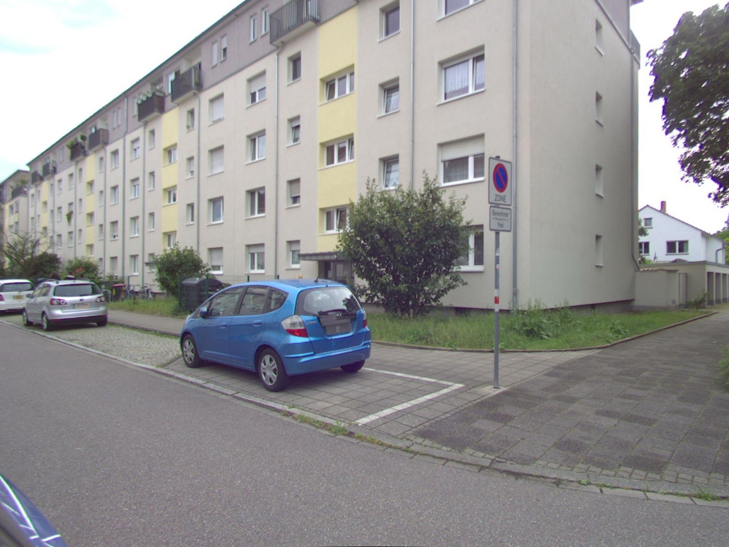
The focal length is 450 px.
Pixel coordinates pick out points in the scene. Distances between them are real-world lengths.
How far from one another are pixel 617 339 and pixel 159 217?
2841cm

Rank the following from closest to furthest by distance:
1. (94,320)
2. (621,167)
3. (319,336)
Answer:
(319,336)
(94,320)
(621,167)

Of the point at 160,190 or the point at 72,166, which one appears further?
the point at 72,166

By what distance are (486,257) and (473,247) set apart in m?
0.78

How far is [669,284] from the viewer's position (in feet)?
68.9

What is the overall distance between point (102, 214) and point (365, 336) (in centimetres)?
3867

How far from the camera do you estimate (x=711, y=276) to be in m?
26.4

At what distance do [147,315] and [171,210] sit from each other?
12227mm

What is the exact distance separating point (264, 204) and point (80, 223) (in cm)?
2721

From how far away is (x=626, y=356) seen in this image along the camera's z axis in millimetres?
8382

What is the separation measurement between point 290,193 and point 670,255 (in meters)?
43.9

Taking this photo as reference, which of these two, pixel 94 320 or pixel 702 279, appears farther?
pixel 702 279

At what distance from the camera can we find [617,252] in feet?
63.4

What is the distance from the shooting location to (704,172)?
22325mm

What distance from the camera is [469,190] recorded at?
563 inches

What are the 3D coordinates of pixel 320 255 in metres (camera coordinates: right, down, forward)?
(-1.72, -0.67, 17.65)

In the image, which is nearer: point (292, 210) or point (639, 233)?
point (292, 210)

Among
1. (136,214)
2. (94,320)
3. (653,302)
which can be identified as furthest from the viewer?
(136,214)

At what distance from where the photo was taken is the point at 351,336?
21.6 ft

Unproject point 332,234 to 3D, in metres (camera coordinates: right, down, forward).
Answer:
(-1.35, -1.62, 19.16)

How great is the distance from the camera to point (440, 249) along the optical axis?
11.8 metres

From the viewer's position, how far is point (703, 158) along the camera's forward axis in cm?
2160

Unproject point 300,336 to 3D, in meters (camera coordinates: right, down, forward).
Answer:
(-0.85, 0.82, 6.12)
